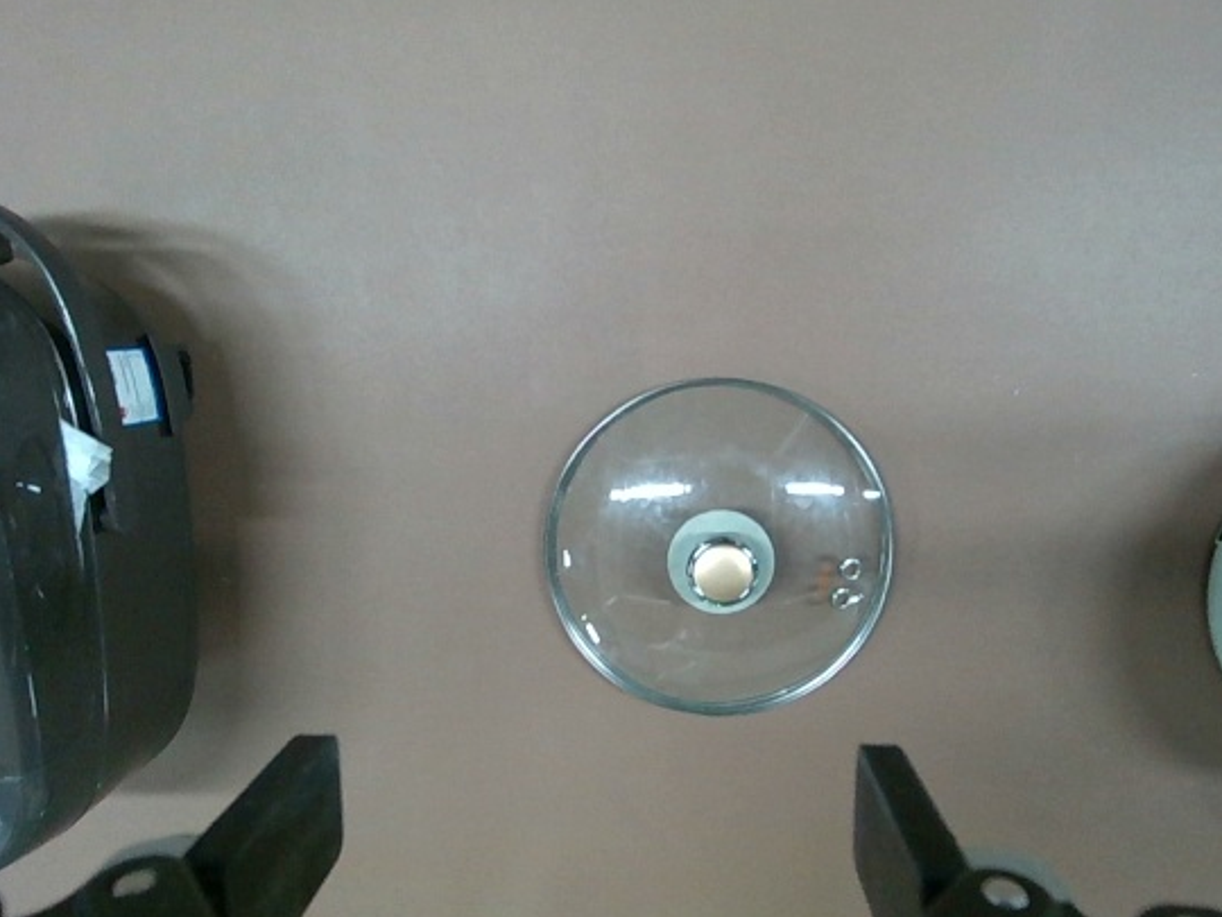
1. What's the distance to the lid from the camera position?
Approximately 55.5 cm.
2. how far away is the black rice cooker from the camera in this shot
It's about 45.7 cm away.
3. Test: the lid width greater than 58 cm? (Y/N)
N
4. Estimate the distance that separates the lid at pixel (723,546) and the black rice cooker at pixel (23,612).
38.8 cm
